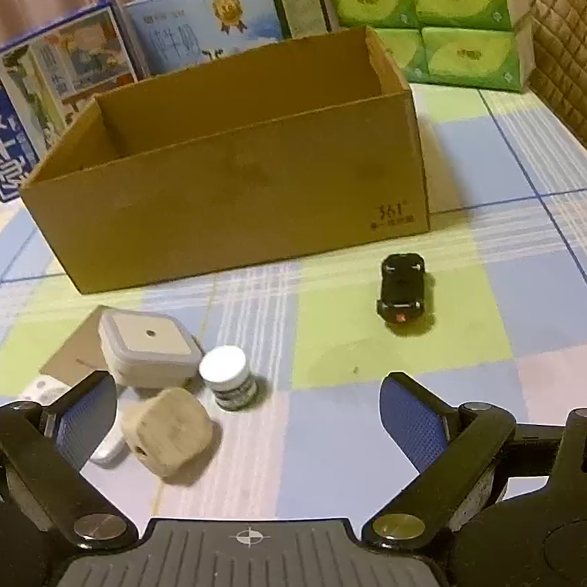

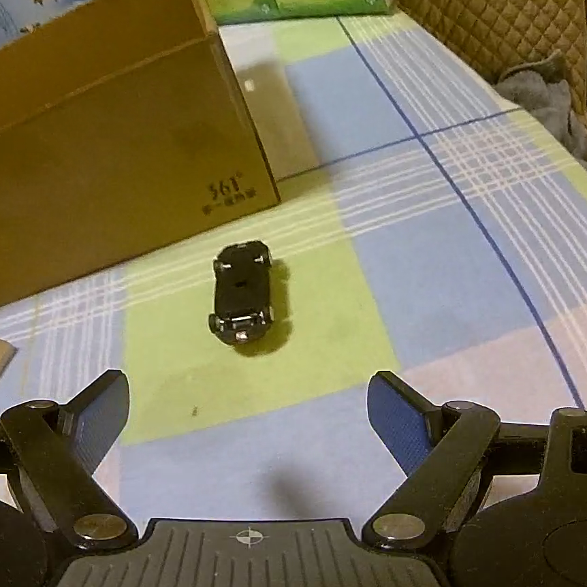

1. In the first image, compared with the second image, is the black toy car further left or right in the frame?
right
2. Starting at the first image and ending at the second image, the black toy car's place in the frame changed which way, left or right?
left
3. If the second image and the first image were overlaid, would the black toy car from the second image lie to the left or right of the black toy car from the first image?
left
